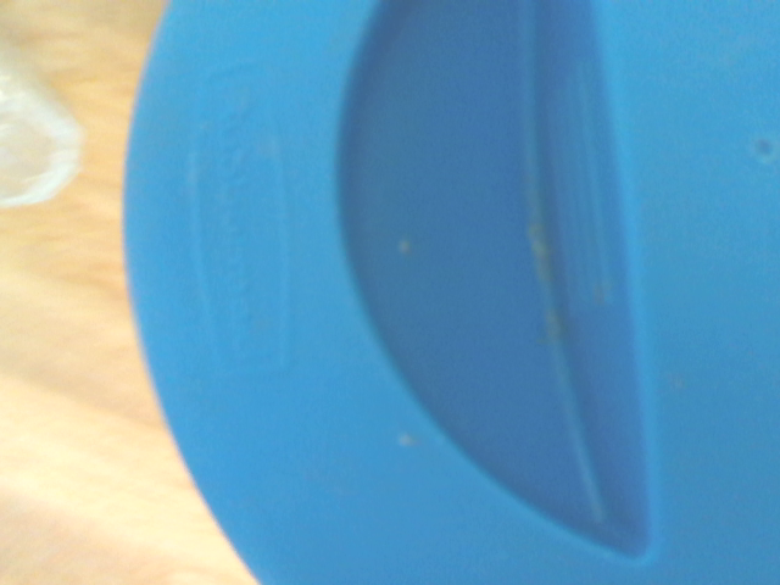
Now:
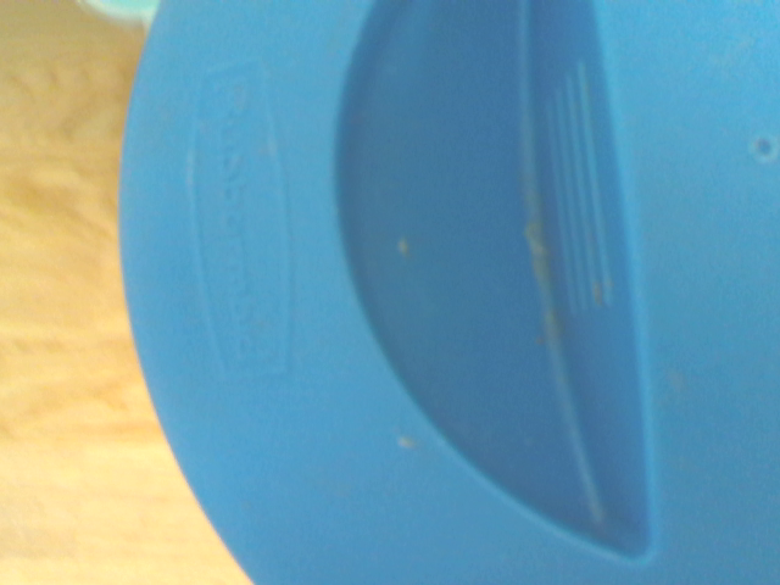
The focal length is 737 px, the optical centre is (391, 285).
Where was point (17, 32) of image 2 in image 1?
out of view
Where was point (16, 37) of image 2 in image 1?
out of view
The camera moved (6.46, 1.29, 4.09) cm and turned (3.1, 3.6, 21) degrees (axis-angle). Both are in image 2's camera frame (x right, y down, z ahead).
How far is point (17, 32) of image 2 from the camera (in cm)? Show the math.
Match in image 1: out of view, so can't triangulate
Depth by eye ≈ 38.5 cm
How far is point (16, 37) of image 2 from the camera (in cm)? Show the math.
Match in image 1: out of view, so can't triangulate
Depth by eye ≈ 38.4 cm
